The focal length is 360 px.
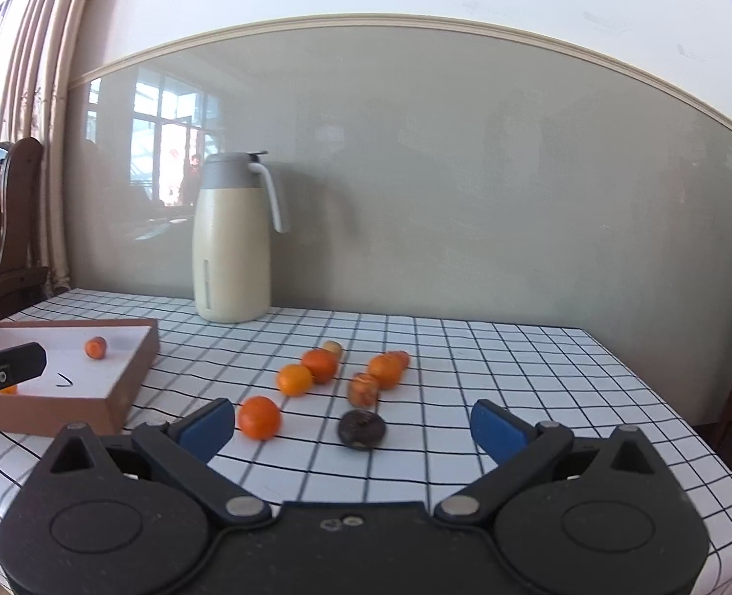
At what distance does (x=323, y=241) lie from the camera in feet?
2.13

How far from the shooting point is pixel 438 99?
1.864ft

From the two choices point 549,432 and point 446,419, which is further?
point 446,419

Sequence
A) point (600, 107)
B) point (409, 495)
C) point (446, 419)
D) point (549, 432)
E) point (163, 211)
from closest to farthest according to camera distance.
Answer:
point (549, 432) < point (409, 495) < point (446, 419) < point (600, 107) < point (163, 211)

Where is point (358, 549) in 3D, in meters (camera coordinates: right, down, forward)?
(-0.001, 0.038, 0.046)

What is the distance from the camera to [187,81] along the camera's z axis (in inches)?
23.30

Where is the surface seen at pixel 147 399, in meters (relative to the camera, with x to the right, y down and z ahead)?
(-0.233, 0.107, 0.329)

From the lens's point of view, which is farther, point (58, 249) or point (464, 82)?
point (58, 249)

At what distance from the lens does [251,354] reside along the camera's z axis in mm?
462

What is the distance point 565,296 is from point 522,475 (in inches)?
26.21

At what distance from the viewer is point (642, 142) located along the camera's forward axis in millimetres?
532

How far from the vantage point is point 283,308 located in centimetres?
63.6

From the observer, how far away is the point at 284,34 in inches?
21.92

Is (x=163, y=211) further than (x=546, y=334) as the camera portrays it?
Yes

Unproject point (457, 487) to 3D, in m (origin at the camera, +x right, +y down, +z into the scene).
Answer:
(0.072, 0.145, 0.249)

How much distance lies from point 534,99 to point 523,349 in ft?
1.47

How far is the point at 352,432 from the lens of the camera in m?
0.29

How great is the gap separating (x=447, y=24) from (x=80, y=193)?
35.30 inches

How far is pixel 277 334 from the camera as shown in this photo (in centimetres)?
53.0

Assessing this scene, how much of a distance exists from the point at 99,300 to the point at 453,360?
2.286 feet

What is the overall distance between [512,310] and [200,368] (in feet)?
1.76

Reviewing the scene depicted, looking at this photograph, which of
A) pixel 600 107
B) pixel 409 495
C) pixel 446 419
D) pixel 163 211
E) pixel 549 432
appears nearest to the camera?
pixel 549 432

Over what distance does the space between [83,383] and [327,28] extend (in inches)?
27.43
